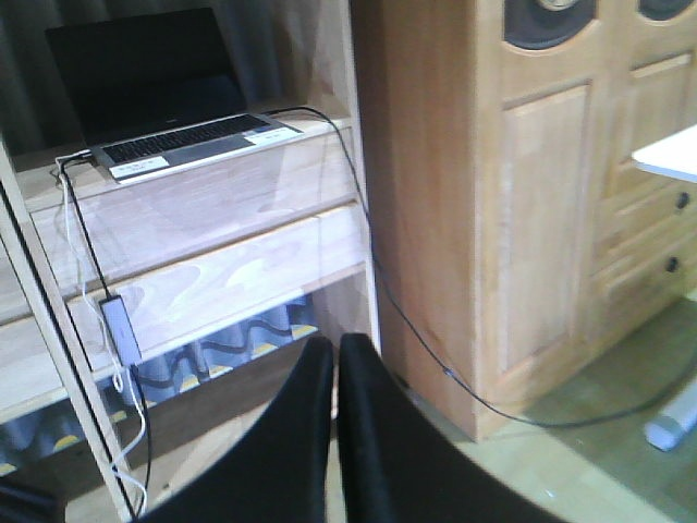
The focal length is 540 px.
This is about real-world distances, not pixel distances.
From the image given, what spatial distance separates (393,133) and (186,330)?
573 millimetres

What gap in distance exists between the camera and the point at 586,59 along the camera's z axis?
1.05 meters

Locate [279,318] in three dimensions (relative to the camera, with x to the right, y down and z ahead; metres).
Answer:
(-0.163, 0.230, 1.553)

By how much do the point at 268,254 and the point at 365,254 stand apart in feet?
0.73

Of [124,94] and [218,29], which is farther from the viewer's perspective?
[218,29]

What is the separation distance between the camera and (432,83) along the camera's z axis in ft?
3.23

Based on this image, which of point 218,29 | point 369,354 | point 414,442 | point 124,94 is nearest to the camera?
point 414,442

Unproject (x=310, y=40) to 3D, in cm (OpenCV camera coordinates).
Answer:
(-4.9, -38.7, 105.4)

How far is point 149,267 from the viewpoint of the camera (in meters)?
0.91

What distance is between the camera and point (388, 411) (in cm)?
8.4

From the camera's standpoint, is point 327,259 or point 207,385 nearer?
point 327,259

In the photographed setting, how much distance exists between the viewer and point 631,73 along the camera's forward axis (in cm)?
115.2

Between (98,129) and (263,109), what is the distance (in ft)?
1.06

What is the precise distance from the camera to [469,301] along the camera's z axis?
111.5cm

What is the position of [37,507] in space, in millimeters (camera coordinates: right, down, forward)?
(-562, 505, 1022)

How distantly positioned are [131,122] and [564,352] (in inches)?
44.91

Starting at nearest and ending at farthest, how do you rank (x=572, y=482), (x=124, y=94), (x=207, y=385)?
(x=124, y=94), (x=572, y=482), (x=207, y=385)

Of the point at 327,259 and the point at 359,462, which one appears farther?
the point at 327,259

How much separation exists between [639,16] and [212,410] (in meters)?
1.27

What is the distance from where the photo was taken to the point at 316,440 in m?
0.08

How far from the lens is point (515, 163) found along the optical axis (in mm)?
1026

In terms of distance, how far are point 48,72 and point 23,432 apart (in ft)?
2.58

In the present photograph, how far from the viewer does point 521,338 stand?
1235 millimetres
